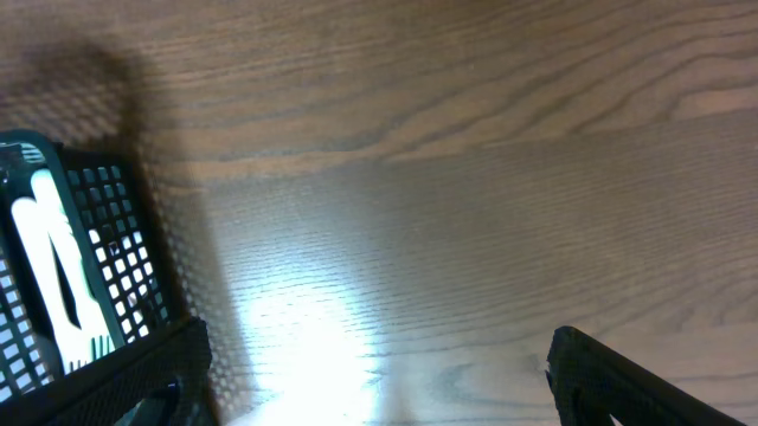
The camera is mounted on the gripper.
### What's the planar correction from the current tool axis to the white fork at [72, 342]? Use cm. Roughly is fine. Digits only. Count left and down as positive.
+25, +15

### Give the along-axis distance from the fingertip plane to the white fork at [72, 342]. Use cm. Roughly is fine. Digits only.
16

